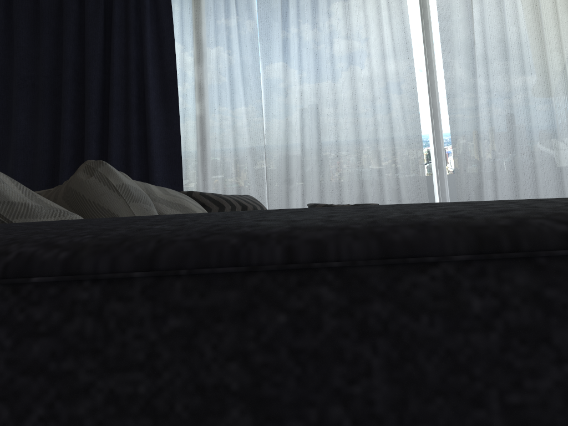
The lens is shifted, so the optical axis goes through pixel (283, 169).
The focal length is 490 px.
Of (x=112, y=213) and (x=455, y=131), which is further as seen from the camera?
(x=455, y=131)

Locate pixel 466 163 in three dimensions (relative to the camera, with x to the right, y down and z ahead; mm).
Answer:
(1249, -41, 3357)

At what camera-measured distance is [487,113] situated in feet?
11.0

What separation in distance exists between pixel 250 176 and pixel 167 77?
0.95 m

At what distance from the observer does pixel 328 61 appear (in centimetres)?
358

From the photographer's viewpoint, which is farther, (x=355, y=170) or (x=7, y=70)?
(x=7, y=70)

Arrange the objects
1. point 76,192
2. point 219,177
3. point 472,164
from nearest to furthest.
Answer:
point 76,192
point 472,164
point 219,177

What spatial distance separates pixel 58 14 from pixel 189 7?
1.00 meters

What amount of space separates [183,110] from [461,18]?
2.10m

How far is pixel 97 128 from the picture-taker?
11.7 feet

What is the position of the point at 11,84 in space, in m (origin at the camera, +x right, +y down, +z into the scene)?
(-2.07, -0.65, 3.73)

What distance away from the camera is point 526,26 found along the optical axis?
344cm

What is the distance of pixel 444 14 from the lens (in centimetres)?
346

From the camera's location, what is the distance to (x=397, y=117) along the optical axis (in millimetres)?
3484

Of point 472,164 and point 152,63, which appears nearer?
point 472,164

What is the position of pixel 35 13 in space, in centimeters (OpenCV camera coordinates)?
(-192, -120, 377)

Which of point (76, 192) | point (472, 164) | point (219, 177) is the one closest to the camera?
point (76, 192)

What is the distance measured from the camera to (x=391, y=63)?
353 centimetres

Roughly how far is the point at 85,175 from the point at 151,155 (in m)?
2.79

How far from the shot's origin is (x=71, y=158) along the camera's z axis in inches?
140

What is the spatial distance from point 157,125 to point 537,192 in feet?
8.69

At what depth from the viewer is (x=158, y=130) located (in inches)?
140

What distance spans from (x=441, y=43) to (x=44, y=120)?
2.92 metres
